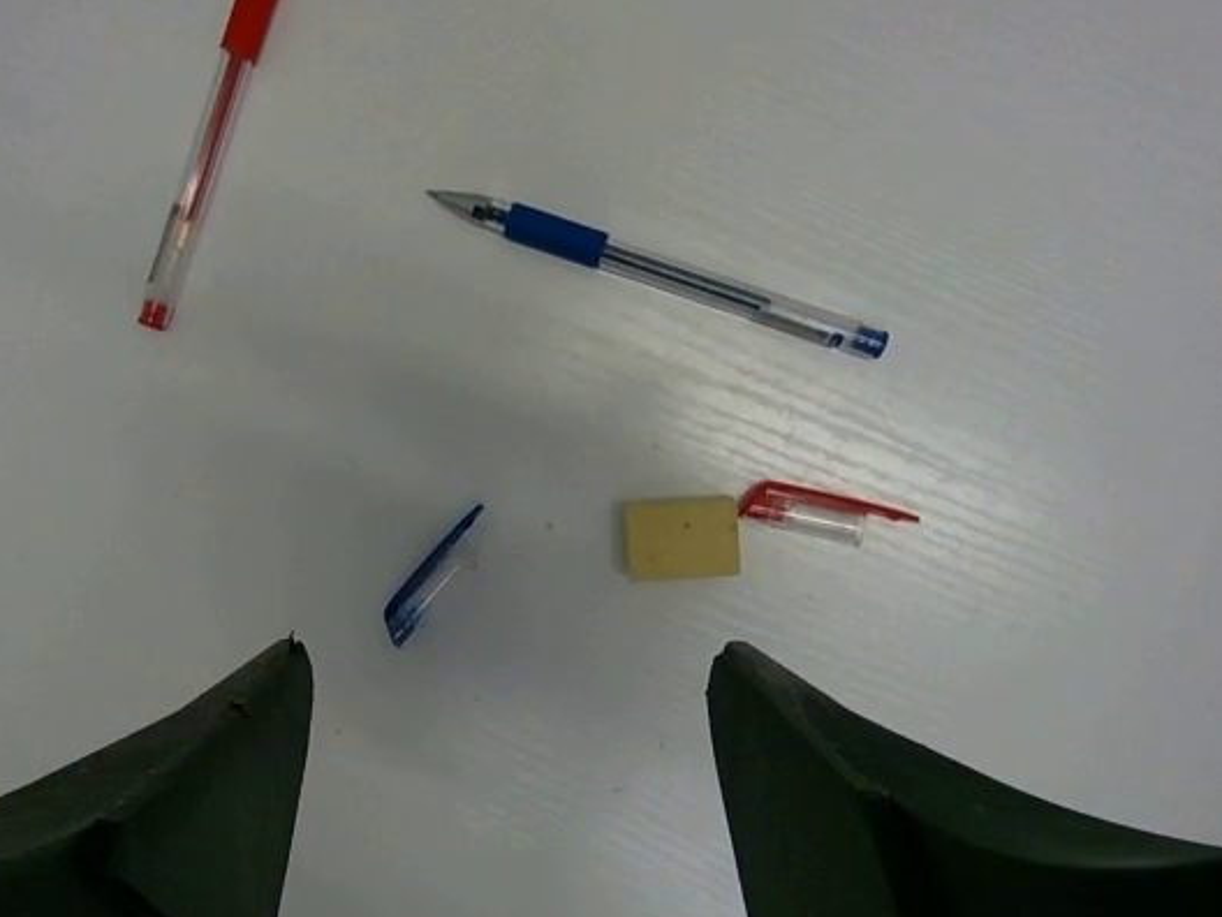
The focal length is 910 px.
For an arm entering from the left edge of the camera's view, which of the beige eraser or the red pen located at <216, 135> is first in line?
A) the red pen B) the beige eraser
A

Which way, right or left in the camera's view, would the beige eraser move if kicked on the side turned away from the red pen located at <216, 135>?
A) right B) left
B

